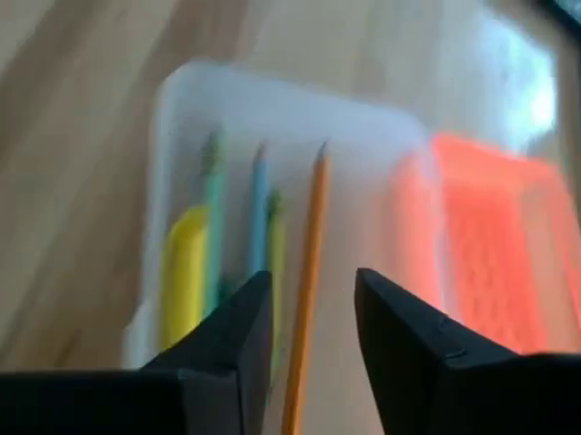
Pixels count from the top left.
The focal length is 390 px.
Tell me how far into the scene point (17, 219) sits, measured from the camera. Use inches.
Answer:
5.4 in
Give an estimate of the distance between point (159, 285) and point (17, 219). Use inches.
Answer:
2.2 in
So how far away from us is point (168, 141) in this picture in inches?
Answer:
6.9 in
